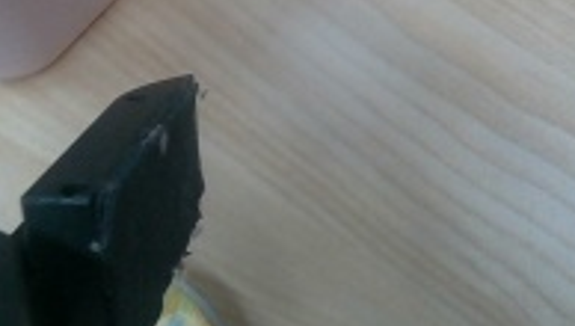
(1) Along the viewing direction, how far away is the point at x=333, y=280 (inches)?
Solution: Close to 7.5 inches.
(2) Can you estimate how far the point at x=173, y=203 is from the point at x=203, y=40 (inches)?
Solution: roughly 4.9 inches
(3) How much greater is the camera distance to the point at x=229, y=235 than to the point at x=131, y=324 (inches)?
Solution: The gap is 4.5 inches.
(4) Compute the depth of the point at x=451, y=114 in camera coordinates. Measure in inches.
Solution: Depth: 7.9 inches.
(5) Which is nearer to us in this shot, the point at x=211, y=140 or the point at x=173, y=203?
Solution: The point at x=173, y=203 sits closer.
